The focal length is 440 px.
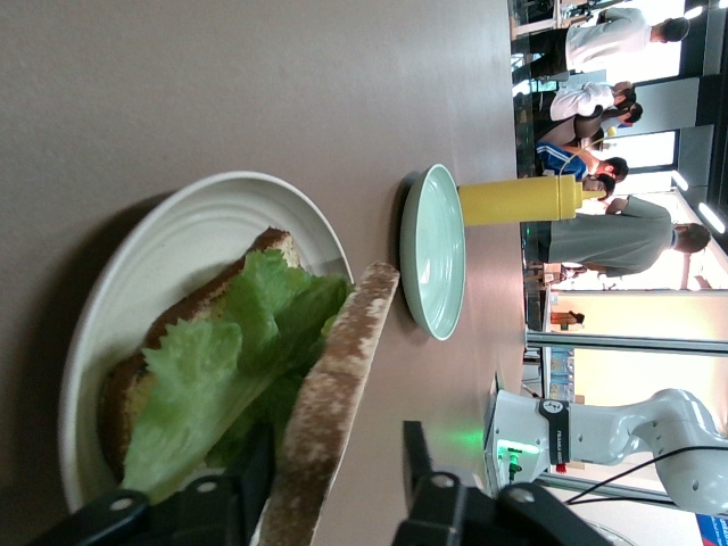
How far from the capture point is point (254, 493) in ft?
0.422

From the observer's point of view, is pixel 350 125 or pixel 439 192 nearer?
pixel 350 125

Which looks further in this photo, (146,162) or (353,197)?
(353,197)

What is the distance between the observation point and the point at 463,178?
2.422 ft

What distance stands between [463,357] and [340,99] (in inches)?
19.44

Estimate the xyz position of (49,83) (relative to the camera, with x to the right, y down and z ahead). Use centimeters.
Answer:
(-11.3, -6.9, 15.6)

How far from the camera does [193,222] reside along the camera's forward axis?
20.2 cm

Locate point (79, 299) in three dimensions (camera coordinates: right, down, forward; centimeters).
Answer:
(-10.8, 0.8, 16.4)

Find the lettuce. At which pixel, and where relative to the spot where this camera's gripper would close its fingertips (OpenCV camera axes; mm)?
[216,364], offset (-47, -29, 2)

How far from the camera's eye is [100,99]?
172 millimetres

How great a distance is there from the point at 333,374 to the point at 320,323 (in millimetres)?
65

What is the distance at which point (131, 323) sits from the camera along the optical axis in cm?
17.6

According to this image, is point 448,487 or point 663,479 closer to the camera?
point 448,487

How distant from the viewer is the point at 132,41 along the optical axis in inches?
7.30

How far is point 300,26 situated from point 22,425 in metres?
0.279

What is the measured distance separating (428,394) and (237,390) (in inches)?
16.02

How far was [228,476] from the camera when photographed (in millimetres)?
121

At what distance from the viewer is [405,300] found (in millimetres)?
480
